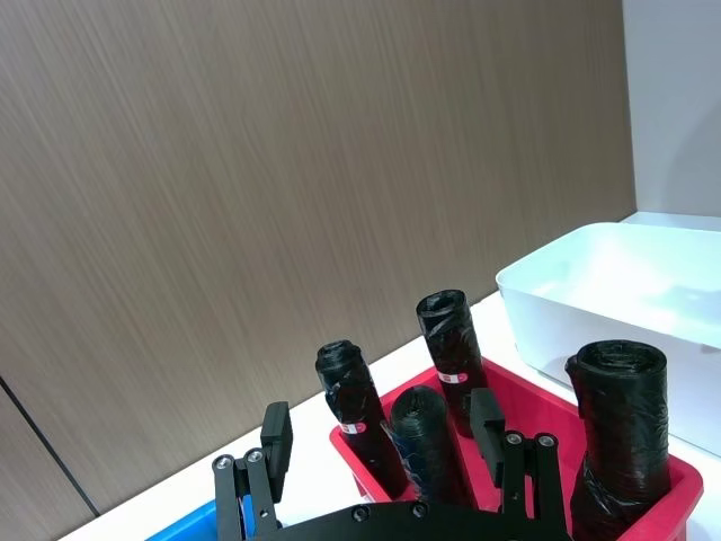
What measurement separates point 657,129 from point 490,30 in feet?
1.224

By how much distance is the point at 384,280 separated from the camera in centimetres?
63.1

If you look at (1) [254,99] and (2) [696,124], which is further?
(2) [696,124]

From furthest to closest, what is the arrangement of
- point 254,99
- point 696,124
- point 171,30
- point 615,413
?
point 696,124 → point 254,99 → point 171,30 → point 615,413

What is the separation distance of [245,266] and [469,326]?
0.281 m

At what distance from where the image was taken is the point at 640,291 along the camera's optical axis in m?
0.562

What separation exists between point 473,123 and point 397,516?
0.618 meters

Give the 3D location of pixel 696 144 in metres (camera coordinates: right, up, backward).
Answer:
(0.555, 0.199, -0.730)

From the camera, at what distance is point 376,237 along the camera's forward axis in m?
0.613

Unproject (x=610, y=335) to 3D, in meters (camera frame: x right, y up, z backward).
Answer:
(0.220, -0.063, -0.392)

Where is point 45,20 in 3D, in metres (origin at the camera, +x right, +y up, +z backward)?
(-0.295, 0.227, -0.409)

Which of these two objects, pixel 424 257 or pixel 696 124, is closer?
pixel 424 257

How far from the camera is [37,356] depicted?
1.483 feet

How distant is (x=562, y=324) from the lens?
1.441ft

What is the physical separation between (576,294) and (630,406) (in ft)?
1.180

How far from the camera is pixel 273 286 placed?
55.7 cm

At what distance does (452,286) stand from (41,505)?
0.579m

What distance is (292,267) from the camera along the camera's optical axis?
56.4 cm

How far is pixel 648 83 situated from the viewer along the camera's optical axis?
0.760m

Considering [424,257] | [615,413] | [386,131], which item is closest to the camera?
[615,413]

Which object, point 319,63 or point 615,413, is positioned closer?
point 615,413

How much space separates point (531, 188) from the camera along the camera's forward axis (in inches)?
28.80

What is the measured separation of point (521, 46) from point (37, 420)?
2.599ft
